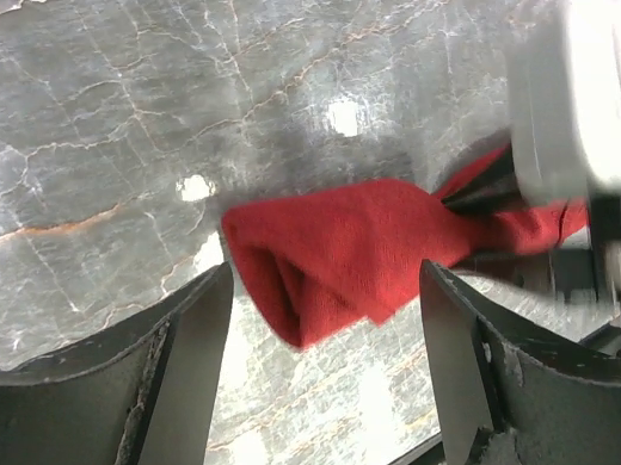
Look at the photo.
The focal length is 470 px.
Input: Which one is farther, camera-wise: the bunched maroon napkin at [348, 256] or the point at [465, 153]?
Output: My answer is the point at [465, 153].
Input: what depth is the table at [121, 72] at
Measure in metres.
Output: 0.17 metres.
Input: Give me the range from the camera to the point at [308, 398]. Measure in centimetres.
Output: 25 centimetres from the camera.
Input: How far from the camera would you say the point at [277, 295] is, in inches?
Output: I'd estimate 8 inches.
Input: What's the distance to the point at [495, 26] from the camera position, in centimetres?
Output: It's about 28 centimetres away.
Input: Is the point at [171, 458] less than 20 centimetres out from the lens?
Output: Yes
